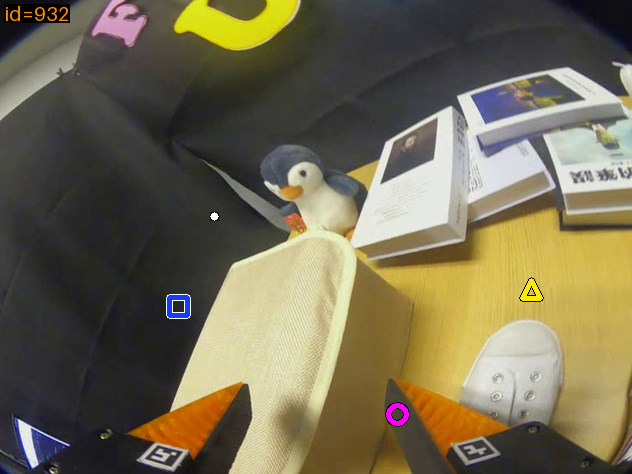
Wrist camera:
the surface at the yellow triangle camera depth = 21.8 cm.
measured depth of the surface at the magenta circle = 10.9 cm.
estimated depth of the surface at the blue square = 82.1 cm.
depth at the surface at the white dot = 97.6 cm.
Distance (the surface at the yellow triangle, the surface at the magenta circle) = 21.3 cm.
